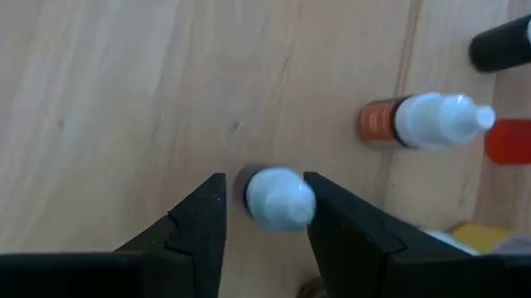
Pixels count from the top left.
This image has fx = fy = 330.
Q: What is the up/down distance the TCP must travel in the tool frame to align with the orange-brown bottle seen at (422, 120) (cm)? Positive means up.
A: 2.3
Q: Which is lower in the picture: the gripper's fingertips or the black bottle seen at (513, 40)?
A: the gripper's fingertips
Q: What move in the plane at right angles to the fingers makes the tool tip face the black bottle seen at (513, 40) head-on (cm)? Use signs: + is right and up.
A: 9.8, 4.4
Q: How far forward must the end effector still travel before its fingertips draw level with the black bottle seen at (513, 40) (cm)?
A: 3.2
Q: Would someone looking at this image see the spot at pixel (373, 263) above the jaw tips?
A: no
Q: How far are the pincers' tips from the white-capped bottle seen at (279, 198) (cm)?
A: 2.2
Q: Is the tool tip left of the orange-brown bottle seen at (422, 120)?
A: yes
